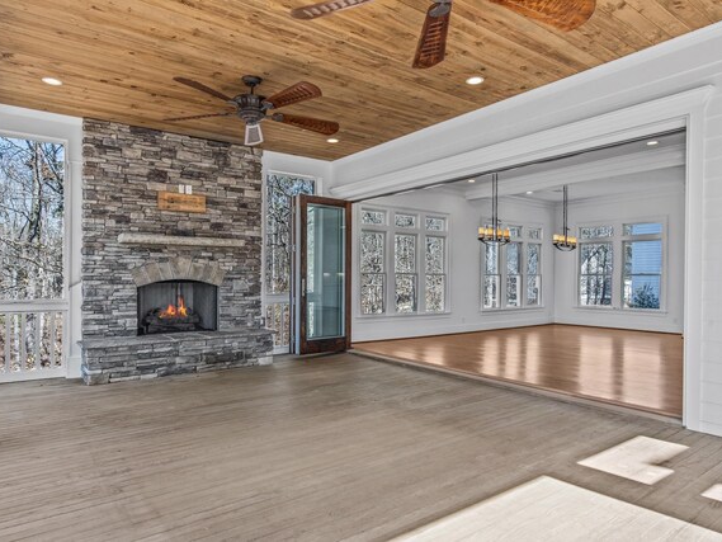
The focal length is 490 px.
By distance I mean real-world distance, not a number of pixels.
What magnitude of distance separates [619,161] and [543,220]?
441 centimetres

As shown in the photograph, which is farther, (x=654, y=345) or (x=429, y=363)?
(x=654, y=345)

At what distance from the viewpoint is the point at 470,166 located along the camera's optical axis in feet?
17.9

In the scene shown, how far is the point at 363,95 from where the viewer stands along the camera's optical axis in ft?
16.5

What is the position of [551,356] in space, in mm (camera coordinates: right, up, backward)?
(2843, -1270, -7307)

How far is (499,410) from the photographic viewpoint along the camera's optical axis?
4.39 metres

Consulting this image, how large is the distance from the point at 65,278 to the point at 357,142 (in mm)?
4103

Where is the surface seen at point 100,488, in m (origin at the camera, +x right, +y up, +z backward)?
(-1.48, -1.24, -2.75)

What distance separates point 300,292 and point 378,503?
15.7 ft

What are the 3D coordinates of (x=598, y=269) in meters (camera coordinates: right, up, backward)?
(5.61, 0.03, -11.59)

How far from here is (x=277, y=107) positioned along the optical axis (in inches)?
172

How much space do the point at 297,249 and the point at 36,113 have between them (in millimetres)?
3581

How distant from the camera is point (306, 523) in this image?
237 centimetres

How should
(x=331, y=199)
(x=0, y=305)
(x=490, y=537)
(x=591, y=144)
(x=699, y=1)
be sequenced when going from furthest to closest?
(x=331, y=199)
(x=0, y=305)
(x=591, y=144)
(x=699, y=1)
(x=490, y=537)

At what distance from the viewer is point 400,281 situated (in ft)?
30.6

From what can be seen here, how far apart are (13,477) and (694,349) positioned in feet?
15.6

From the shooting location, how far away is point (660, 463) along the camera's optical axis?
3.13 meters

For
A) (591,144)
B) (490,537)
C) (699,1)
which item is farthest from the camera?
(591,144)

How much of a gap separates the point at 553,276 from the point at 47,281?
428 inches

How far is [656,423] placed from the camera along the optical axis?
3.99 metres

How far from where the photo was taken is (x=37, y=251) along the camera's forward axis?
5.67m

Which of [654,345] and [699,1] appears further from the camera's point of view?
[654,345]

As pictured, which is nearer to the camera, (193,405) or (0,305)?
(193,405)
